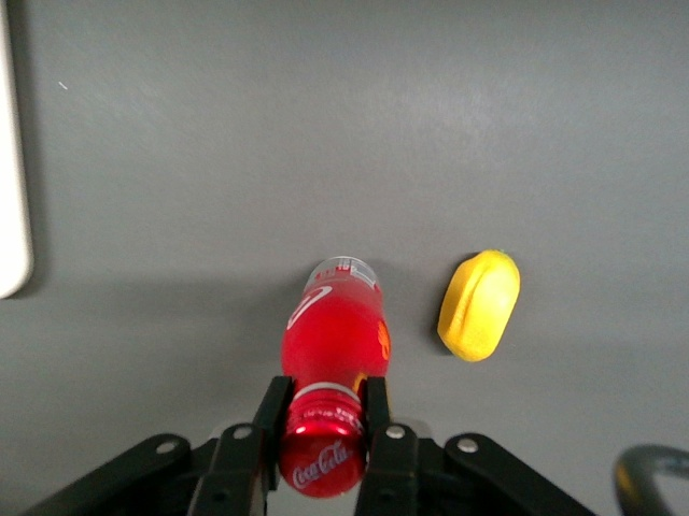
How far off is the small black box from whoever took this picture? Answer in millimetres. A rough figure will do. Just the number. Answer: not in frame
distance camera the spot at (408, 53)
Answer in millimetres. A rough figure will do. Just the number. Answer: 296
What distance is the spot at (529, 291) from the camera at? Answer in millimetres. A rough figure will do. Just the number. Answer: 328
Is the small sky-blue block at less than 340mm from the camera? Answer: not in frame
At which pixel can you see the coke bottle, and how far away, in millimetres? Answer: (335, 344), 166mm
